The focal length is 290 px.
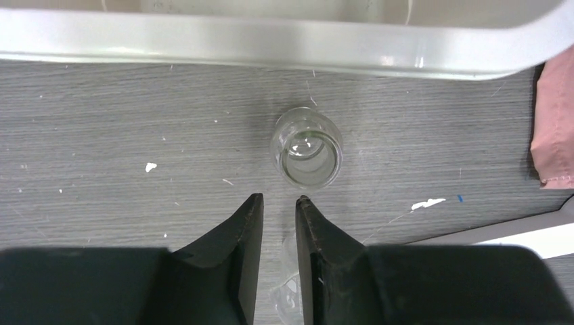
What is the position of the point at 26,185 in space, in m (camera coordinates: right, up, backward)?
(-0.219, -0.016, -0.246)

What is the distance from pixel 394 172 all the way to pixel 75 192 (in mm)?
270

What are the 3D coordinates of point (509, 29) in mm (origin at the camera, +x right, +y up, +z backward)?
(60, 36, -77)

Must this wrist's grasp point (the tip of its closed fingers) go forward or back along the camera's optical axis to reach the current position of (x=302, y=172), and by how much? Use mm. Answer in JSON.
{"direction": "forward", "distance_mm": 41}

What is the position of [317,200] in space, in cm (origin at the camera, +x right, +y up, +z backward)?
(2.8, -2.9, -24.8)

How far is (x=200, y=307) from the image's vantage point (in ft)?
0.17

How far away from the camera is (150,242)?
0.26 m

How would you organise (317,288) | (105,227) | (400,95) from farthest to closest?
1. (105,227)
2. (400,95)
3. (317,288)

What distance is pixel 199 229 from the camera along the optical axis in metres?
0.26

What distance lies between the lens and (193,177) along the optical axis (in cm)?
24.3

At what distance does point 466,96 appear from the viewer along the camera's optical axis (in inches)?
8.78

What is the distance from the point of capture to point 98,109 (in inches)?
9.00

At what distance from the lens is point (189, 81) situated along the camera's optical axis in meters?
0.22

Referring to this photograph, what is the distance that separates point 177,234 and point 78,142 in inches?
4.34

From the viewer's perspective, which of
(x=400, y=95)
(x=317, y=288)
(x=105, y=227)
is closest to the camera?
(x=317, y=288)

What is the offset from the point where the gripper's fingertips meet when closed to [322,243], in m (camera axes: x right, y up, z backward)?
(0.014, -0.004, 0.065)

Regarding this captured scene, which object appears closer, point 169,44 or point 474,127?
point 169,44

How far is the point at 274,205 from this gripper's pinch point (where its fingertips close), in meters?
0.10

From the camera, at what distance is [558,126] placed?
0.728ft

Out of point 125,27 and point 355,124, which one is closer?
point 125,27

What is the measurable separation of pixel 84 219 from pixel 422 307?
0.967 feet

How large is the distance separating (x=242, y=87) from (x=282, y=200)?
0.321ft

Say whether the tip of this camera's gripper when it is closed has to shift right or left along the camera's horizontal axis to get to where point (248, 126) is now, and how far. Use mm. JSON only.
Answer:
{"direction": "left", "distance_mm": 24}

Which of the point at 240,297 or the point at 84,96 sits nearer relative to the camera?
the point at 240,297

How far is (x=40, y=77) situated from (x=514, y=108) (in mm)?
366

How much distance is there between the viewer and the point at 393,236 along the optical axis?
0.840 ft

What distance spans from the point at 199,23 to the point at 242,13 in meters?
0.15
